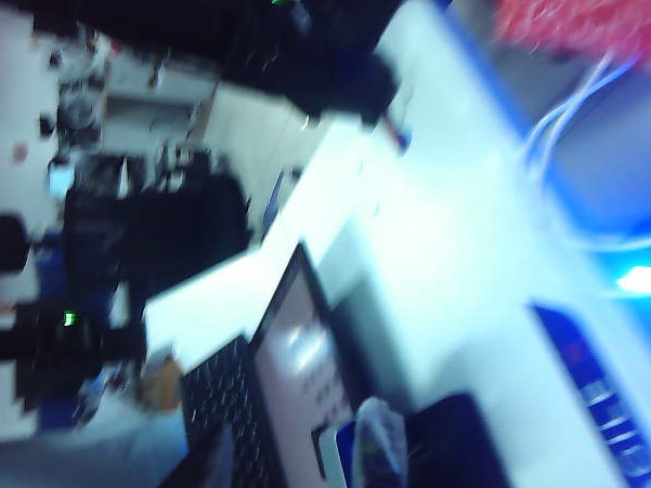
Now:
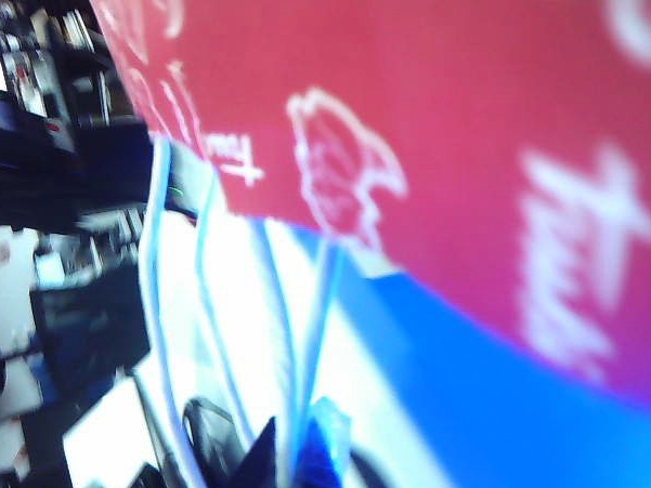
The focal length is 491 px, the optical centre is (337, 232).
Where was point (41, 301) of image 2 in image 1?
[76, 200]
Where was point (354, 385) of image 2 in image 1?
[561, 266]
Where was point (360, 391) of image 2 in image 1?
[565, 270]
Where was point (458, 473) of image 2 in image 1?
[648, 323]
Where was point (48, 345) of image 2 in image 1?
[68, 244]
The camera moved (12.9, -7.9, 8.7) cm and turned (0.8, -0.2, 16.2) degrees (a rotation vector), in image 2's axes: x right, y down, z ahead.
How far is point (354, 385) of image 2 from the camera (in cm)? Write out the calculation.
Same point in image 1: (561, 266)
Lens distortion: small
Corrected for the turn = (561, 266) rotated by (-0.8, 0.2, -16.2) degrees = (565, 209)
Parallax in x = 565 - 354 = 211 px
Pixels from centre = 565 - 337 = 228 px
Depth = (focal length * move right - pixels from centre * move ahead) / parallax = (491 * 12.9 - 228 * 8.7) / 211 = (6333.9 - 1983.6) / 211 = 4350.3 / 211 = 20.6 cm
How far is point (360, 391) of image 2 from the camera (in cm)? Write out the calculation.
Same point in image 1: (565, 270)
Lens distortion: small
Corrected for the turn = (565, 270) rotated by (-0.8, 0.2, -16.2) degrees = (570, 211)
Parallax in x = 570 - 360 = 210 px
Pixels from centre = 570 - 337 = 233 px
Depth = (focal length * move right - pixels from centre * move ahead) / parallax = (491 * 12.9 - 233 * 8.7) / 210 = (6333.9 - 2027.1) / 210 = 4306.8 / 210 = 20.5 cm
